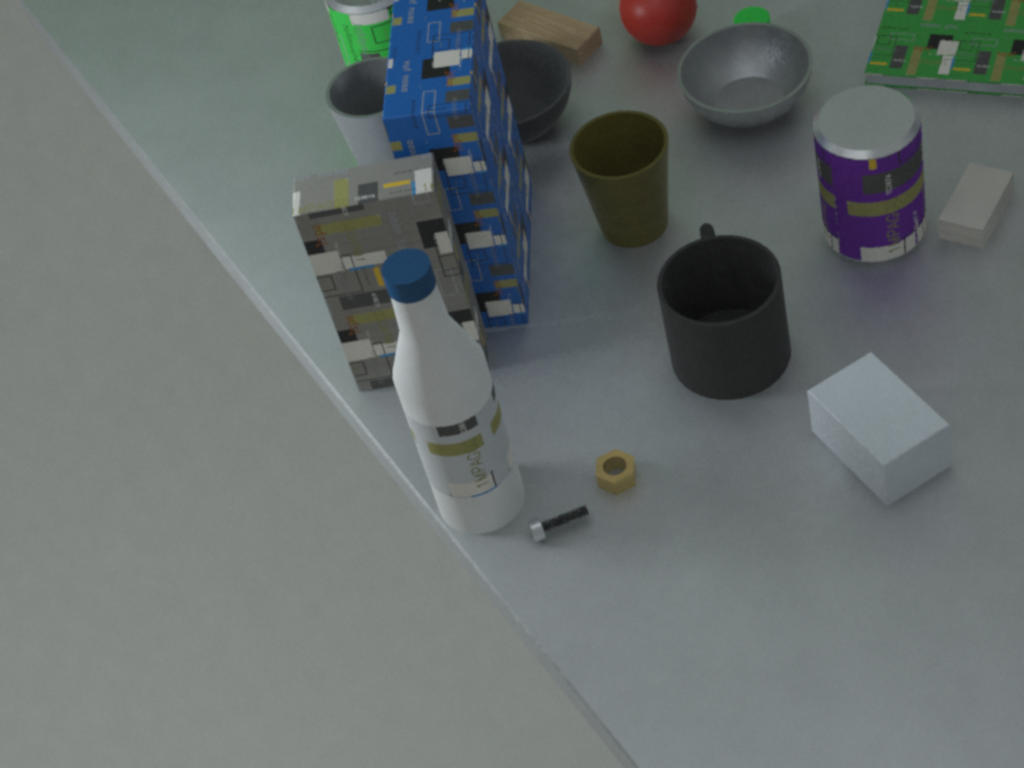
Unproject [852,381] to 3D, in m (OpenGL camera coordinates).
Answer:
(0.224, 0.002, -1.346)

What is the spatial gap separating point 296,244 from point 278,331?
76 mm

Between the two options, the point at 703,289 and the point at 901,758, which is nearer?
the point at 901,758

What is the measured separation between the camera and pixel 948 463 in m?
1.336

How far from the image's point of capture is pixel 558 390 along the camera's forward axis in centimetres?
144.8

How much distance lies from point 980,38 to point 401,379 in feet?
1.943

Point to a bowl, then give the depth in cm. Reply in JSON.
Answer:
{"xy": [745, 73], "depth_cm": 161.9}

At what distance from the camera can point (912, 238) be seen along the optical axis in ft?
4.787

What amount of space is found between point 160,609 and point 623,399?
44.12 inches

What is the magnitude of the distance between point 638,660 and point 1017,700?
23.3 centimetres

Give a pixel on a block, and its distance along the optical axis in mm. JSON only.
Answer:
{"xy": [551, 31], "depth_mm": 1679}

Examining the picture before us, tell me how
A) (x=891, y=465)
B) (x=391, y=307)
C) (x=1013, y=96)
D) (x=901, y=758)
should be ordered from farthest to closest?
(x=1013, y=96) > (x=391, y=307) > (x=891, y=465) > (x=901, y=758)

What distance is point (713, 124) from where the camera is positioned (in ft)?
5.240

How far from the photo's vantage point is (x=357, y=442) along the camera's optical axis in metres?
2.517

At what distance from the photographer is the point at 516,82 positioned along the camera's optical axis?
165.5cm

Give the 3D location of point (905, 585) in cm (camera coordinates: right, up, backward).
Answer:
(24.8, -12.7, -128.7)

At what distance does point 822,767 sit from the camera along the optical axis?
47.82 inches

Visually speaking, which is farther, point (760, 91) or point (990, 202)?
point (760, 91)

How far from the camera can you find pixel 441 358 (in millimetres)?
1261
